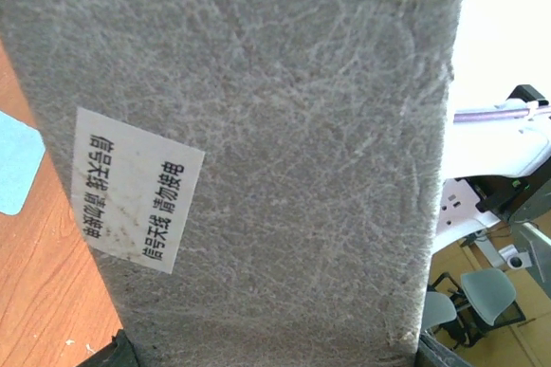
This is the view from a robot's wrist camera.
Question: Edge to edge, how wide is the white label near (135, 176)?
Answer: 2.3 centimeters.

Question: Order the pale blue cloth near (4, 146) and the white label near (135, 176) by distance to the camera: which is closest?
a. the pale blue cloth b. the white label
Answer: b

